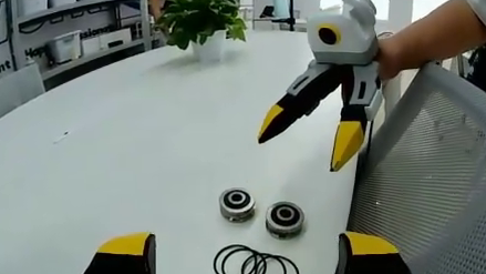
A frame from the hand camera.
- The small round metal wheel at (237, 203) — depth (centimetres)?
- 25.4 centimetres
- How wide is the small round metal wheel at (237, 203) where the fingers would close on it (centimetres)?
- 3.9 centimetres
